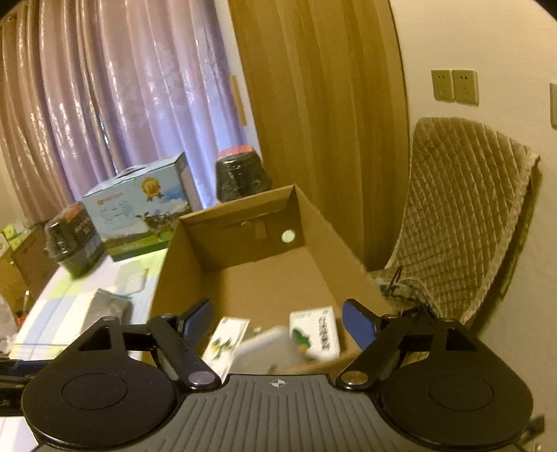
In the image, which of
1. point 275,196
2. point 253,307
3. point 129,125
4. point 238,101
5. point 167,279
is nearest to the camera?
point 167,279

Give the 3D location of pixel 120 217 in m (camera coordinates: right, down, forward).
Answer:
(-0.380, -0.059, 0.550)

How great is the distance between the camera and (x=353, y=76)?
2.054 ft

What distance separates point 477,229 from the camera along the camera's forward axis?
476 mm

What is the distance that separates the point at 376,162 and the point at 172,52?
1247 millimetres

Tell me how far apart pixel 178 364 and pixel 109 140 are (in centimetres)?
163.5

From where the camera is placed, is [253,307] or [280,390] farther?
[253,307]

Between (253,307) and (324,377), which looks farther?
(253,307)

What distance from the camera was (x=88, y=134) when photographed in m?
1.179

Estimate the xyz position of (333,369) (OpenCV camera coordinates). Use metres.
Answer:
(0.035, 0.080, 0.148)

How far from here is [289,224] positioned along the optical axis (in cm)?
47.4

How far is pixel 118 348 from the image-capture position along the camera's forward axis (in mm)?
62

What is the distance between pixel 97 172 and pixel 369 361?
1.755m

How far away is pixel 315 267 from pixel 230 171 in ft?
0.834

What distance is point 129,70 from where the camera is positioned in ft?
3.563

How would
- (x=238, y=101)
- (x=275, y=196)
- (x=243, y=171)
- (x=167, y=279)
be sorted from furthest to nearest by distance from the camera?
(x=238, y=101)
(x=243, y=171)
(x=275, y=196)
(x=167, y=279)

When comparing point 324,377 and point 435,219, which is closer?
point 324,377

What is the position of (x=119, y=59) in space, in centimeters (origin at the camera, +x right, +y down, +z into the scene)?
(-91.3, -105.4, 102.7)

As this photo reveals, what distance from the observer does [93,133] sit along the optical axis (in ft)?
3.899

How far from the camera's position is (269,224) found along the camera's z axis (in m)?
0.464

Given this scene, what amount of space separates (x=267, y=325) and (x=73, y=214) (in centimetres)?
60.9

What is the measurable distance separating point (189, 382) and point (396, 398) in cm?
4.9

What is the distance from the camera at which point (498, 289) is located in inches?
19.45
